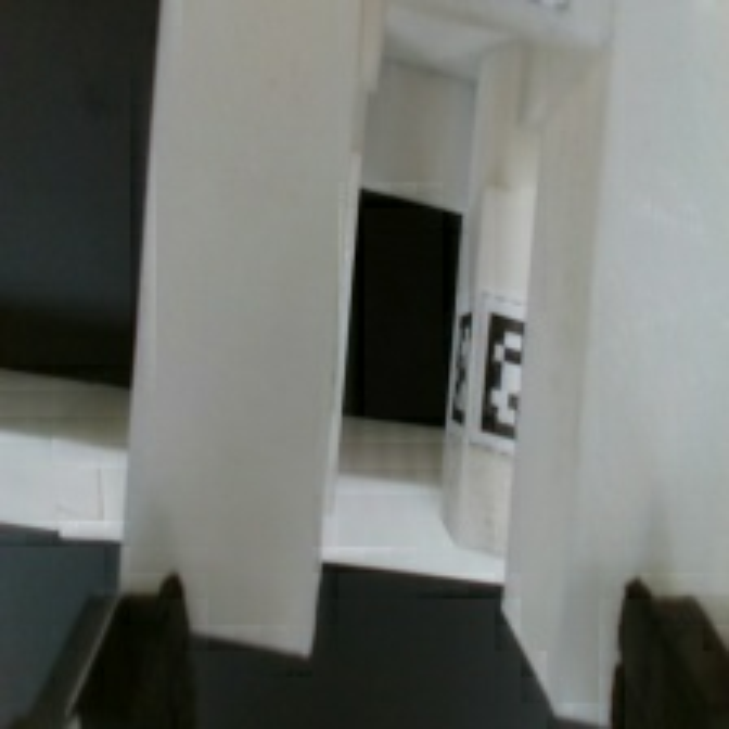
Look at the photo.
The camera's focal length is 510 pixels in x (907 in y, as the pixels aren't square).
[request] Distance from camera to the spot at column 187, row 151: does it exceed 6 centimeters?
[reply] yes
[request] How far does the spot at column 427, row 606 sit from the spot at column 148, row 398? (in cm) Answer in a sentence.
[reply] The Euclidean distance from the spot at column 148, row 398 to the spot at column 427, row 606 measures 16.2 centimeters.
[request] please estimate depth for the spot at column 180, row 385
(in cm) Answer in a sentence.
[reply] Relative to the camera, the spot at column 180, row 385 sits at a depth of 8.1 centimeters.
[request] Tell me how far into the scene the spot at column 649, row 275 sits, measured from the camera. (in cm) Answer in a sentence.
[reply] The distance between the lens and the spot at column 649, row 275 is 8.4 centimeters.
